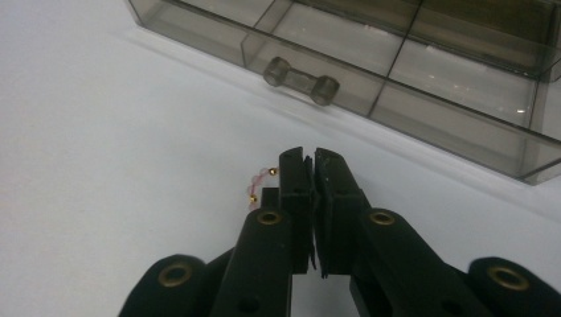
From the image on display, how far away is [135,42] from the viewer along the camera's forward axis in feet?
0.56

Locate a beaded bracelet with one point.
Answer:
(259, 182)

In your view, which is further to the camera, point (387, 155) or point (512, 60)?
point (512, 60)

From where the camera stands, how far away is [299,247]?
3.14 inches

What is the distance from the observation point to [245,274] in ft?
0.18

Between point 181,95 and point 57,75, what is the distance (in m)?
0.07

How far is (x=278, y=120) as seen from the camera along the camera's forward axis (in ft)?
0.47

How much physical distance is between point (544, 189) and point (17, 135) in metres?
0.25

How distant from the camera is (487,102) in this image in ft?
0.49

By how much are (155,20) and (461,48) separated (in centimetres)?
17.5

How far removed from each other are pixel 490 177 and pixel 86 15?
0.804 feet

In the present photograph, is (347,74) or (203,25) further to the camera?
(203,25)

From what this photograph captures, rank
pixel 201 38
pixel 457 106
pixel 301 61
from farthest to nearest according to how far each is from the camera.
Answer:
pixel 201 38 > pixel 301 61 > pixel 457 106

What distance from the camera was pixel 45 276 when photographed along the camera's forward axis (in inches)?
4.41

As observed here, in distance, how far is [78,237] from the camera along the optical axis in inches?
4.67

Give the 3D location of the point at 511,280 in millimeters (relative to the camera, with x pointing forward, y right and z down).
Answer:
(55, 44, 24)

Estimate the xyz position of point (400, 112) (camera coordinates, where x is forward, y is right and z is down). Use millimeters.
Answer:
(129, 54, -20)

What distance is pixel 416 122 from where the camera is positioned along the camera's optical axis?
129 millimetres
